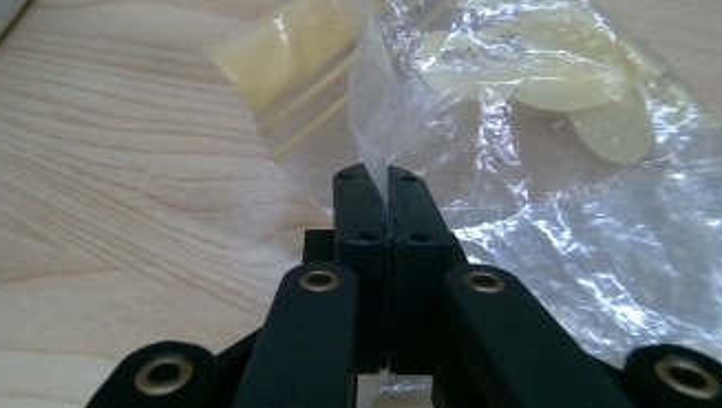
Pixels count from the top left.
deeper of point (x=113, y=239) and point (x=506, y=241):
Point (x=113, y=239).
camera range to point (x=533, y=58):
14.5 centimeters.
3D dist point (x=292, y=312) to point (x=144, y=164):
9.8 centimeters.
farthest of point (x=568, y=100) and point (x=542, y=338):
Point (x=568, y=100).
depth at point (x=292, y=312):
6.6 centimeters.
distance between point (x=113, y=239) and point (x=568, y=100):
13.1 centimeters.
